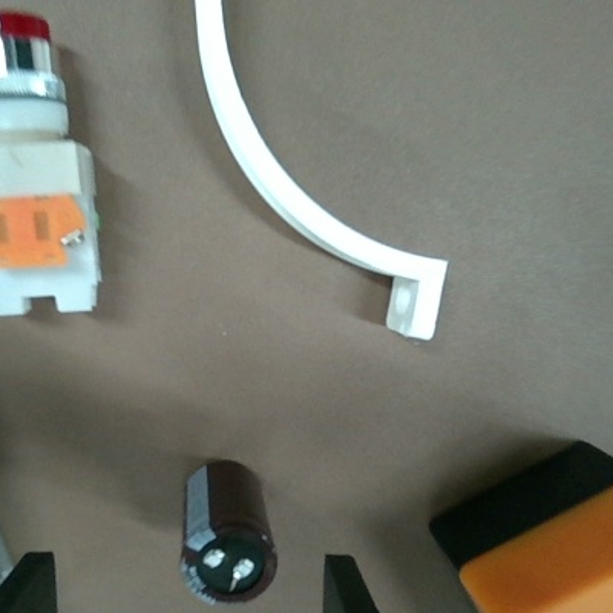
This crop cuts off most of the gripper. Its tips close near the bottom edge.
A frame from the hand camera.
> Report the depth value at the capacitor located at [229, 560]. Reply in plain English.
The capacitor located at [229, 560] lies at roughly 7 inches from the camera.
